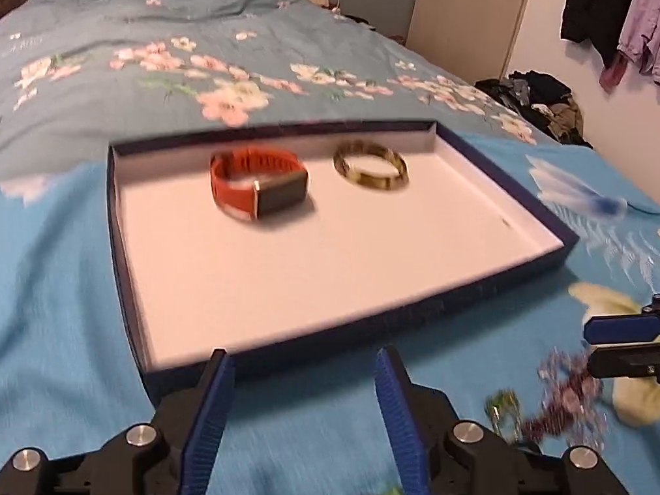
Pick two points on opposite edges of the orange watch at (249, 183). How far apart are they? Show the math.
True size ≈ 6.3 cm
Edge pixels: (211, 189), (308, 175)
Size in the image = √((308 - 211)² + (189 - 175)²) = 98 px
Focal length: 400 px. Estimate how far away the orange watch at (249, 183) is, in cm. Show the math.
Distance from the camera = focal length × true size / size in the image = 400 × 6.3 / 98 = 25.7 cm
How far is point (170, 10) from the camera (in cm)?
119.4
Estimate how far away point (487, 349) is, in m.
0.204
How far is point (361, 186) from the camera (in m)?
0.306
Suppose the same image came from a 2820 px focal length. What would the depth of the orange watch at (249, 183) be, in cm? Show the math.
Distance from the camera = focal length × true size / size in the image = 2820 × 6.3 / 98 = 181.3 cm
